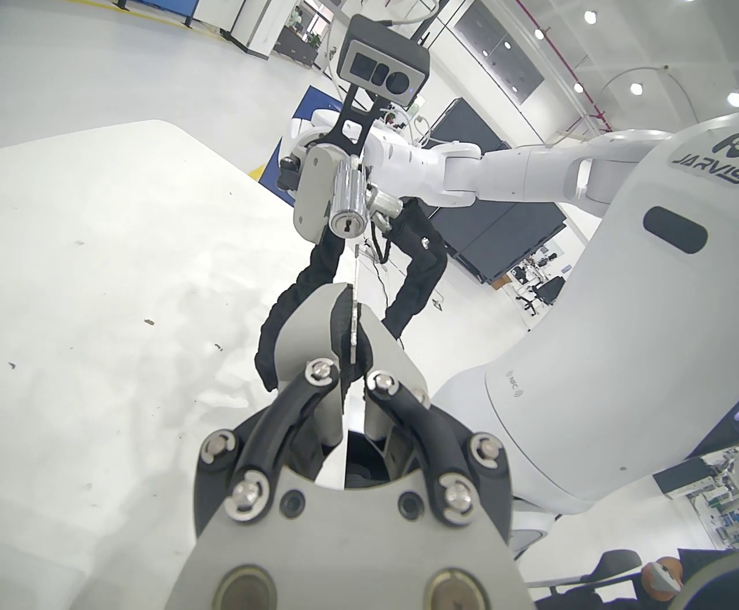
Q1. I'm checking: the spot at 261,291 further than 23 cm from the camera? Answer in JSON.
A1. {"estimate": true}

